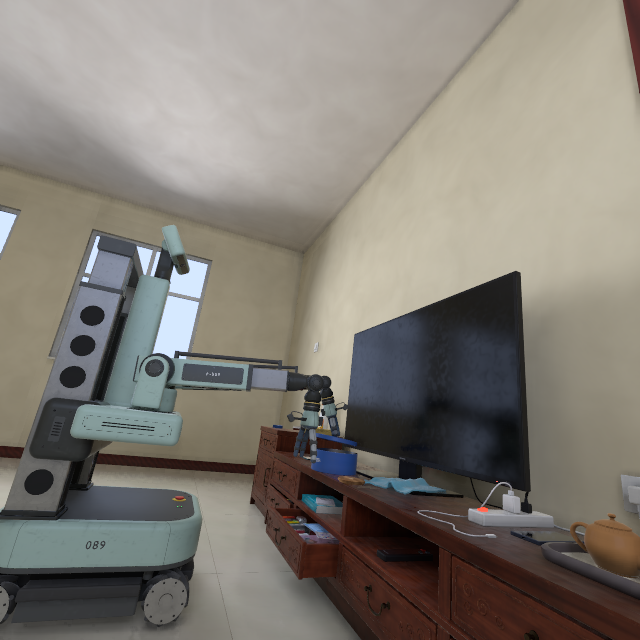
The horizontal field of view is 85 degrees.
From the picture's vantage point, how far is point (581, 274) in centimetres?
108.5

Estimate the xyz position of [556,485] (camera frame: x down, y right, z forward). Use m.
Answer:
(0.487, 0.696, 1.020)

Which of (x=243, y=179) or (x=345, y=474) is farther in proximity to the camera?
(x=243, y=179)

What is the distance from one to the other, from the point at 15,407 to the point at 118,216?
202.7 cm

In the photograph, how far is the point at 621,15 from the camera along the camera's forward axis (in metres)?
1.146

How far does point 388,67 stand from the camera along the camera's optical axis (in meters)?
2.008

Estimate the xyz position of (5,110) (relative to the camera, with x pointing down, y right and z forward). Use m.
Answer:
(-1.619, -2.431, 2.681)

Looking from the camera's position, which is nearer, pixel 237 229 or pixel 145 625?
pixel 145 625

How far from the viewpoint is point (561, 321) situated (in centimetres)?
111.2

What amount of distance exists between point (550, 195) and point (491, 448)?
3.002ft

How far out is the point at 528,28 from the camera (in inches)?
60.43

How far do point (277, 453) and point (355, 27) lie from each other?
236.6 cm

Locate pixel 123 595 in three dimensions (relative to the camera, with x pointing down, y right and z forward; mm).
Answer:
(745, -531, 938)

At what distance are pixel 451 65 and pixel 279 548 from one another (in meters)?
2.543

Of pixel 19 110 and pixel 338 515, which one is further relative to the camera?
pixel 19 110

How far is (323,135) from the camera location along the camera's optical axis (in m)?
2.541

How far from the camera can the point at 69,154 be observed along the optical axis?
3089 millimetres

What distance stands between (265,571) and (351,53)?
102.63 inches

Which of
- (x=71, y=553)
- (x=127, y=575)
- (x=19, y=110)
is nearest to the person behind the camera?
(x=71, y=553)

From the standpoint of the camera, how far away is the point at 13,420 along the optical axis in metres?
2.975

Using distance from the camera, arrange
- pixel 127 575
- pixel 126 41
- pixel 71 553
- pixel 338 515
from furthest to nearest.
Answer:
pixel 126 41
pixel 338 515
pixel 127 575
pixel 71 553

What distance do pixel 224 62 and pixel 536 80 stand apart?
67.45 inches

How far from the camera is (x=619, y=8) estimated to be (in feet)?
3.798
